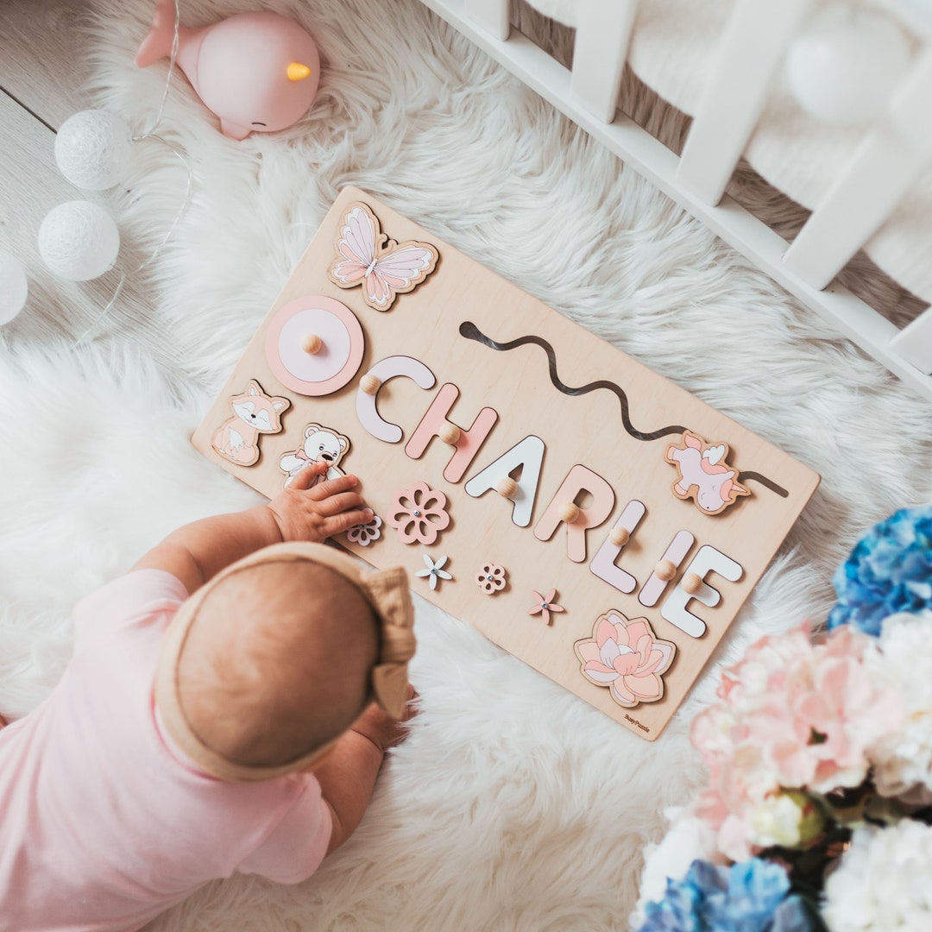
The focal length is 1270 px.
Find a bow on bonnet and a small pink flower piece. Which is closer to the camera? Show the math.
Bow on bonnet: at (392, 637), depth ≈ 76.3 cm
Small pink flower piece: at (626, 659), depth ≈ 95.1 cm
Depths: 76.3 < 95.1
Answer: bow on bonnet
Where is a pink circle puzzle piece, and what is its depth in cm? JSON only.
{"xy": [329, 352], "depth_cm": 98.1}
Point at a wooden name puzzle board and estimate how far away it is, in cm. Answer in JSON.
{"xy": [510, 463], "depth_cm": 96.6}
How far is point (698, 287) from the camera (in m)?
0.98
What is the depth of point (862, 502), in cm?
97.1
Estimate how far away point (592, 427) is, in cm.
96.2
